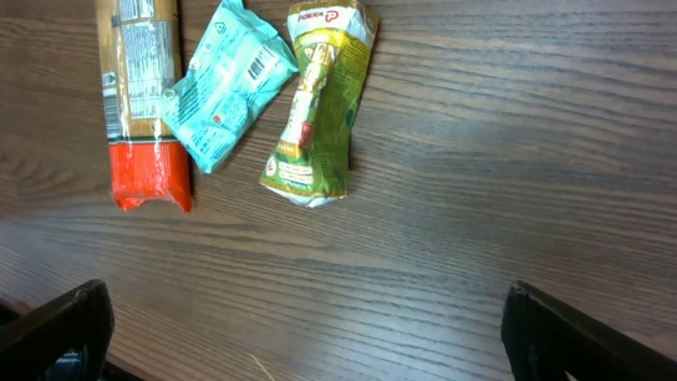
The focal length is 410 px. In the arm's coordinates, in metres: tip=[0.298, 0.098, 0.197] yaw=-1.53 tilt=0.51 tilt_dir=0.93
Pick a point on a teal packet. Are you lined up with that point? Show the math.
Teal packet: pixel (243, 64)
Where the gripper would land: (423, 173)
Error right in the image ~ -0.132 m
Error up in the image ~ 0.078 m
Image right, in the arm's axes = (cos(yaw), sin(yaw)) = (cos(-1.53), sin(-1.53)) = (0.041, -0.999)
Image up, in the arm's axes = (-sin(yaw), cos(yaw)) = (0.999, 0.041)
Move = error right * image right + error up * image up = -0.132 * (0.041, -0.999) + 0.078 * (0.999, 0.041) = (0.073, 0.135) m
New position = tip + move = (0.298, 0.098) + (0.073, 0.135) = (0.371, 0.233) m
Length of the move = sqrt(0.073**2 + 0.135**2) = 0.153 m
Lined up (within 0.02 m)? 0.153 >= 0.02, so no
